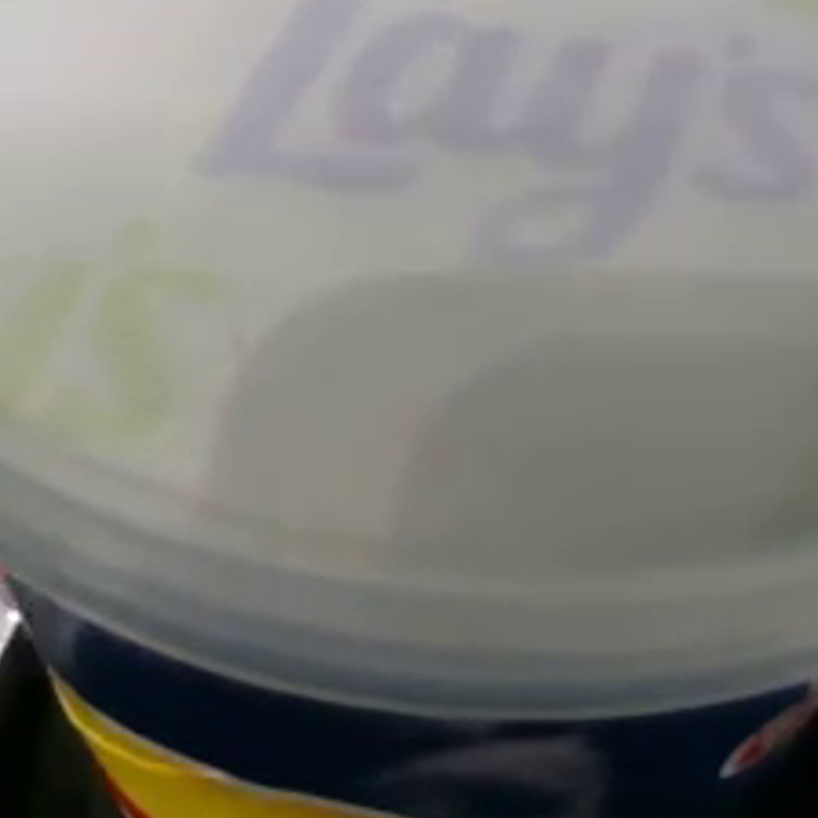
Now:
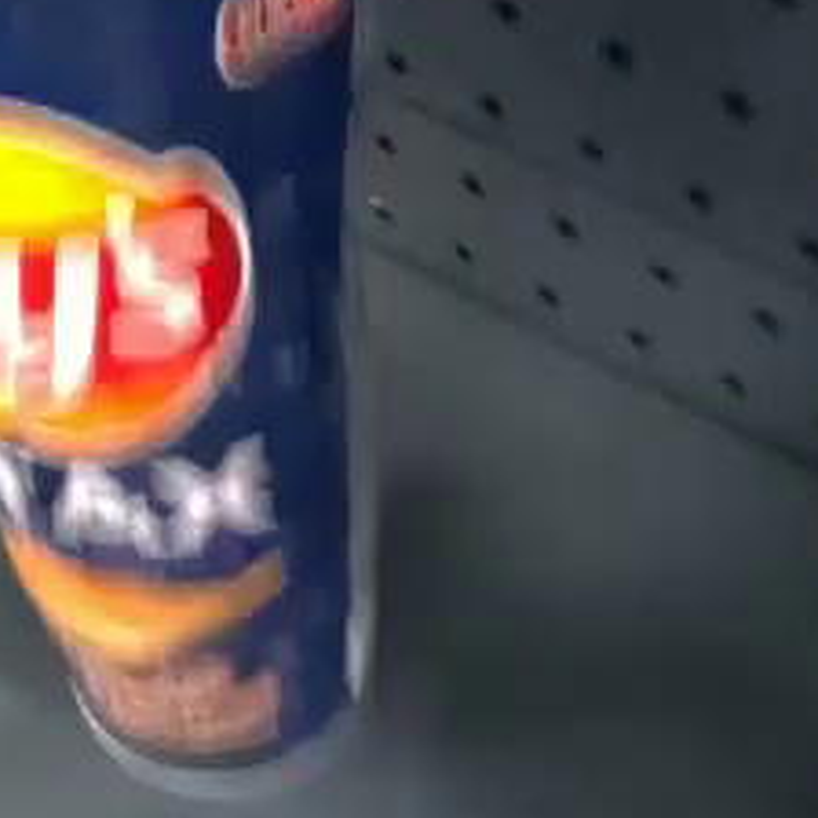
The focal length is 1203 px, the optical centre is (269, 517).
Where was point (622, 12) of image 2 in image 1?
out of view
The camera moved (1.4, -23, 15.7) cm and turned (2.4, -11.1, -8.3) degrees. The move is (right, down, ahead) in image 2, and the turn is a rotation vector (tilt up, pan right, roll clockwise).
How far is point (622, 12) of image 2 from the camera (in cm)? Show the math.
Same point in image 1: out of view, so can't triangulate
Estimated depth ≈ 24.6 cm
